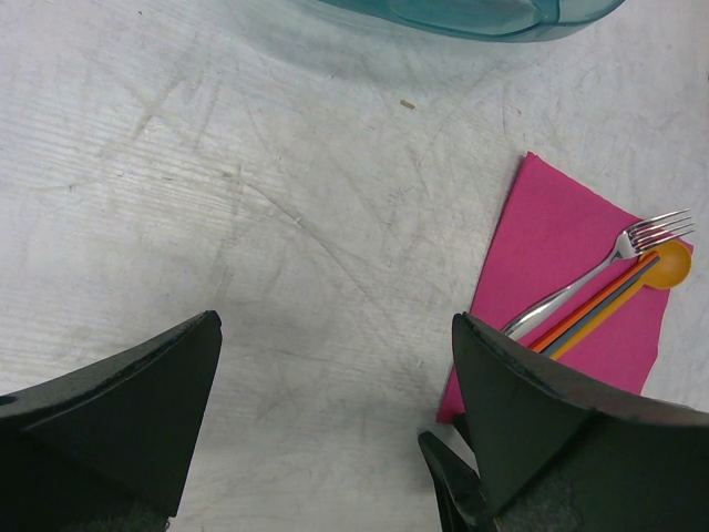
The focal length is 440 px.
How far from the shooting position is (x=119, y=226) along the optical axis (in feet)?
0.73

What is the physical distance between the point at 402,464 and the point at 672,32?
0.41 m

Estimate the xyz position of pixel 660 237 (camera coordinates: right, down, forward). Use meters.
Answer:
(0.258, -0.028, 0.360)

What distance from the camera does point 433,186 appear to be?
29.0 centimetres

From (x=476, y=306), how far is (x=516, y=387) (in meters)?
0.22

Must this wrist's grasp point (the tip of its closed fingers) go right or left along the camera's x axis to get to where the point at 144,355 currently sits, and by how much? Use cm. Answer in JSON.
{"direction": "left", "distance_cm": 4.4}

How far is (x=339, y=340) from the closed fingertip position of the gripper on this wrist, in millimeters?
126

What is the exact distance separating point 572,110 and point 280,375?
0.947ft

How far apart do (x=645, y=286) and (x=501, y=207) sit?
167 mm

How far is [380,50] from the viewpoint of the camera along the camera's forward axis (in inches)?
10.61

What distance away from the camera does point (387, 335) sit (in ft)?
0.93

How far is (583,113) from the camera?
0.33m

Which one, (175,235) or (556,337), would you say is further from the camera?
(556,337)

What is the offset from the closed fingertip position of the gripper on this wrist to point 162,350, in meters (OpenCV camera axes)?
(-0.041, 0.002, -0.044)

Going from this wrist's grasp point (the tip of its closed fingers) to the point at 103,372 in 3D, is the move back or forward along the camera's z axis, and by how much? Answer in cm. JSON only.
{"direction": "back", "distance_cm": 5.8}

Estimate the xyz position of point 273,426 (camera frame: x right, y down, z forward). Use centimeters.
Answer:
(-4.7, 9.3, 26.1)

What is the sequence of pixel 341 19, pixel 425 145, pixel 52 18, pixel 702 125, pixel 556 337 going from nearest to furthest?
pixel 52 18
pixel 341 19
pixel 425 145
pixel 556 337
pixel 702 125

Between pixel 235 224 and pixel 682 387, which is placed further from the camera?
pixel 682 387

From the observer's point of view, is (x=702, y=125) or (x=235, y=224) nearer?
(x=235, y=224)

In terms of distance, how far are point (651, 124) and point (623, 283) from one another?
5.40 inches

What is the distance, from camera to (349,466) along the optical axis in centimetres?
28.1

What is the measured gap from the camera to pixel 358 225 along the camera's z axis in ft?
0.89

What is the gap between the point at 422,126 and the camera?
0.28 metres

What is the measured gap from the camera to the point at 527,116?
12.39 inches

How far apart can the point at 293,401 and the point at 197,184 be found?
0.453ft

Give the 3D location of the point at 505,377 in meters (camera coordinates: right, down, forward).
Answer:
(0.035, 0.024, 0.098)

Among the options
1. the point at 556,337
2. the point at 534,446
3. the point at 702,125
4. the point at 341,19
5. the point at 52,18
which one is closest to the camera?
the point at 534,446
